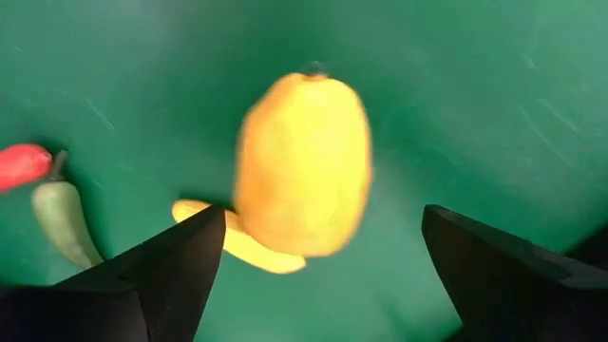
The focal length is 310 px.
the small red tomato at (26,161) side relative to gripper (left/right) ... left
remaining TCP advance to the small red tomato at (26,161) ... 0.8 inches
